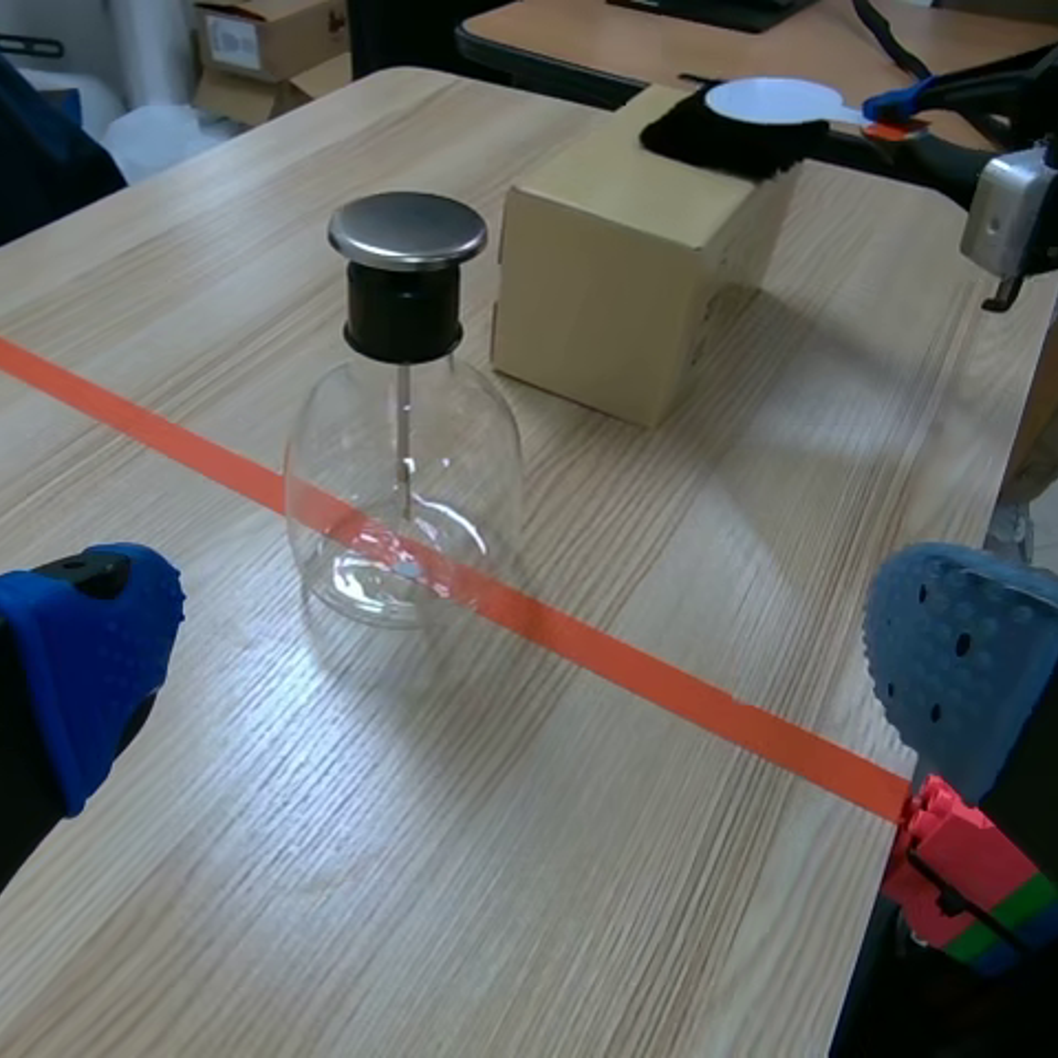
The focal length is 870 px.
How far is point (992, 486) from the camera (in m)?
0.418
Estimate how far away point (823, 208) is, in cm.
62.0
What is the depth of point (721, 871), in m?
0.284
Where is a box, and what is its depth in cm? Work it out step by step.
Location: (633, 252)
Endpoints: (534, 384), (684, 166)
Size in pixels = √((684 - 534)² + (384 - 166)²) = 265 px
Physical size ≈ 12.7 cm
Depth = focal length × physical size / size in pixels = 870 × 12.7 / 265 = 41.7 cm
